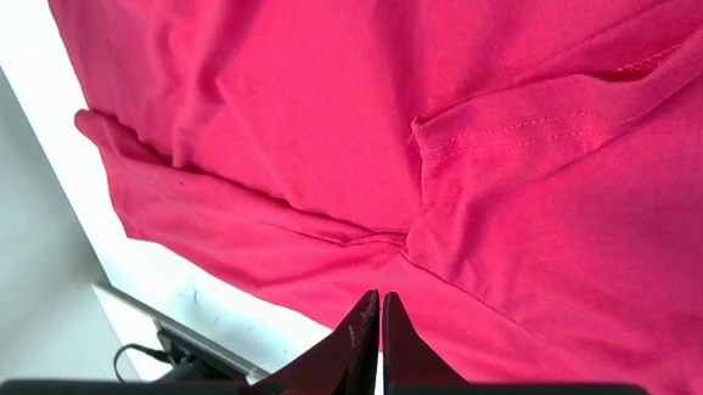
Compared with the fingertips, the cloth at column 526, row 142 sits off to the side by five centimetres to the right.
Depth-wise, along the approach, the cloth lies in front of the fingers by seven centimetres.
